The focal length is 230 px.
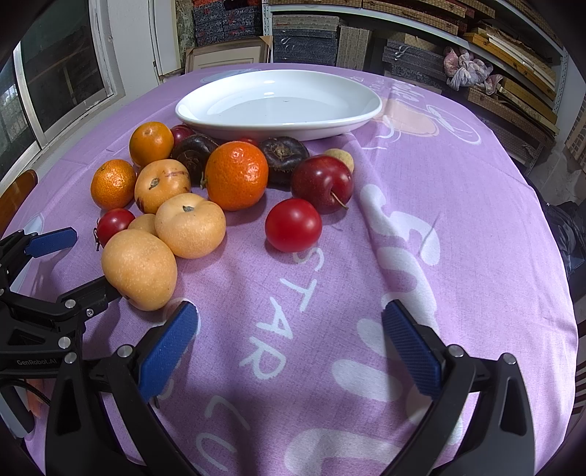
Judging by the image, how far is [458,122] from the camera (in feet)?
1.036

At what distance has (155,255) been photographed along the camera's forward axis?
0.097 m

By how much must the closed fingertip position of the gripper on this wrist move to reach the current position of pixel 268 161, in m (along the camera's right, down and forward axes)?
(-0.017, -0.095, 0.028)

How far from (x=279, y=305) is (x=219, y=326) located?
0.113ft

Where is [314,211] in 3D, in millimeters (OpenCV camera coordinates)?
(13, -16, 125)

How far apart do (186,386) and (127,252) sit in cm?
7.4

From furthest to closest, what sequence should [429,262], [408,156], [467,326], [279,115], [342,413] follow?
[279,115], [408,156], [429,262], [467,326], [342,413]

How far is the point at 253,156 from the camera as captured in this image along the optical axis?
0.133 meters

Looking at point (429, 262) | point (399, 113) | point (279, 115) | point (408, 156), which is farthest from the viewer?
point (399, 113)

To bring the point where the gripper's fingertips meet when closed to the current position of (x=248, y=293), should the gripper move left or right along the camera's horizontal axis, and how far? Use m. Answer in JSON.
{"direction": "left", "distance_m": 0.024}

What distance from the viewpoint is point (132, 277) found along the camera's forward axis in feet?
0.290

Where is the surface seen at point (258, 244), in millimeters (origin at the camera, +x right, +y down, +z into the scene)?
(-20, 2, 140)

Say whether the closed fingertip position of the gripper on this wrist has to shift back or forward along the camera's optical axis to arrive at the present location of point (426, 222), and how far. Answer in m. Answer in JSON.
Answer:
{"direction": "forward", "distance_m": 0.025}

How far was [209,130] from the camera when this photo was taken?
0.581 ft

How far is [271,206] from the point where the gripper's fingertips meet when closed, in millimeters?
70

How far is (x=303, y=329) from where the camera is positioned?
0.359ft

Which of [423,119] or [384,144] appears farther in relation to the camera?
[423,119]

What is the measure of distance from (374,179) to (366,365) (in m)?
0.131

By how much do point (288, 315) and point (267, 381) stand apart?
0.120ft

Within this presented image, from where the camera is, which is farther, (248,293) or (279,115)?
(279,115)

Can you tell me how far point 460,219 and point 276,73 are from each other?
1.167ft

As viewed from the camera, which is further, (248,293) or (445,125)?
(445,125)

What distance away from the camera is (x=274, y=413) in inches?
3.26

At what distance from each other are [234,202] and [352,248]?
8.0 cm

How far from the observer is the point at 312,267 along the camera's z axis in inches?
5.15

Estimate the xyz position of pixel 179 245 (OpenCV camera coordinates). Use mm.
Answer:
(-59, 2, 111)

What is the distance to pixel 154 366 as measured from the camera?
0.061 m
